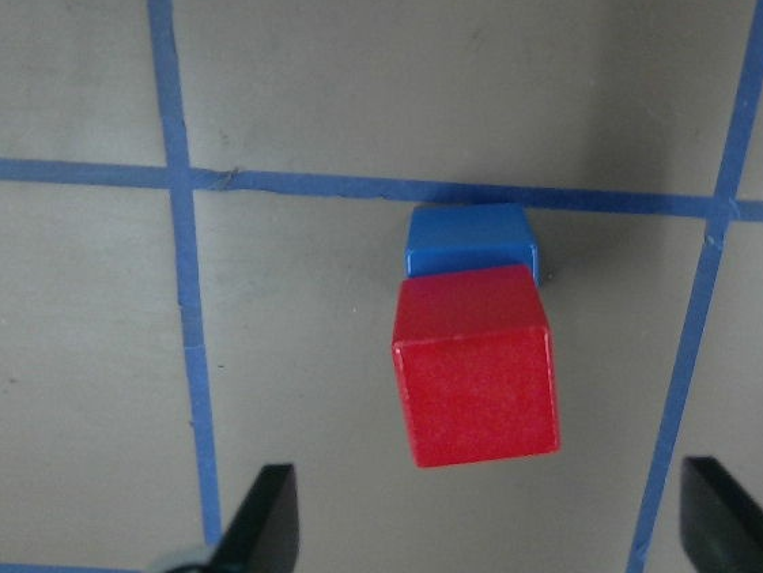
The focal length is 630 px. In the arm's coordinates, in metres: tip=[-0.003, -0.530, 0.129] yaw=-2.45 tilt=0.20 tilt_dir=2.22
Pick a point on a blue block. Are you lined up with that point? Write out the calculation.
Blue block: pixel (464, 238)
Spot straight below the gripper: (476, 389)
Error right in the picture ≈ -0.002 m
Error up in the picture ≈ 0.034 m
Picture right, in the arm's axes = (cos(yaw), sin(yaw)) = (cos(-2.45), sin(-2.45)) = (-0.770, -0.638)
Picture up, in the arm's axes = (-sin(yaw), cos(yaw)) = (0.638, -0.770)
Move = error right × picture right + error up × picture up = -0.002 × (-0.770, -0.638) + 0.034 × (0.638, -0.770) = (0.023, -0.025) m
Goal = tip + move = (-0.003, -0.530) + (0.023, -0.025) = (0.020, -0.555) m
Distance to move = √(0.023² + (-0.025)²) = 0.034 m
Lined up (within 0.02 m)? 0.034 ≥ 0.02, so no
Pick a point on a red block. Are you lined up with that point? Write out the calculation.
Red block: pixel (472, 351)
Spot straight below the gripper: (476, 389)
Error right in the picture ≈ -0.002 m
Error up in the picture ≈ 0.013 m
Picture right, in the arm's axes = (cos(yaw), sin(yaw)) = (cos(-2.45), sin(-2.45)) = (-0.770, -0.638)
Picture up, in the arm's axes = (-sin(yaw), cos(yaw)) = (0.638, -0.770)
Move = error right × picture right + error up × picture up = -0.002 × (-0.770, -0.638) + 0.013 × (0.638, -0.770) = (0.010, -0.009) m
Goal = tip + move = (-0.003, -0.530) + (0.010, -0.009) = (0.007, -0.539) m
Distance to move = √(0.010² + (-0.009)²) = 0.013 m
Lined up (within 0.02 m)? 0.013 < 0.02, so yes
